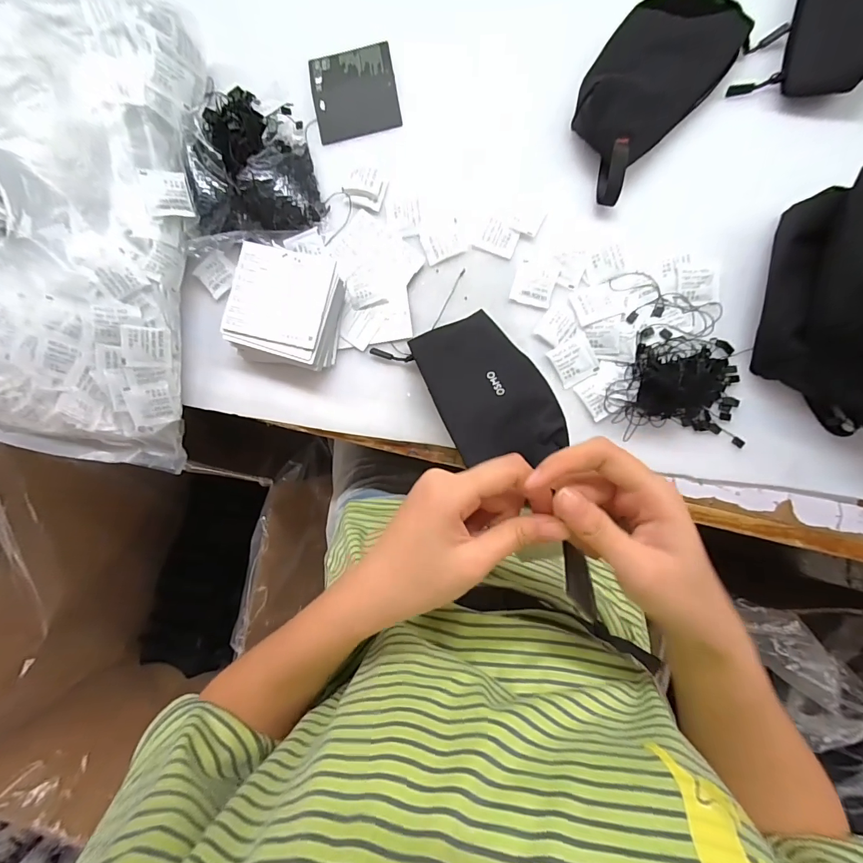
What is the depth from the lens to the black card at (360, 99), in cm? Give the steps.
Edges: (346, 51), (364, 136)
Real size across the view ~ 9.4 cm
Size in pixels = sqrt((364 - 346)**2 + (136 - 51)**2) = 87 px
Focal length ~ 410 px
Depth = focal length * real size / size in pixels = 410 * 9.4 / 87 = 44.3 cm
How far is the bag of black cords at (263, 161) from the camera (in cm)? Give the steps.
Edges: (237, 86), (237, 232)
Real size across the view ~ 15.1 cm
Size in pixels = 232 - 86 = 146 px
Depth = focal length * real size / size in pixels = 410 * 15.1 / 146 = 42.4 cm
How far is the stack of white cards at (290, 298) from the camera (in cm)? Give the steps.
Edges: (226, 300), (339, 320)
Real size across the view ~ 11.7 cm
Size in pixels = sqrt((339 - 226)**2 + (320 - 300)**2) = 115 px
Depth = focal length * real size / size in pixels = 410 * 11.7 / 115 = 41.7 cm
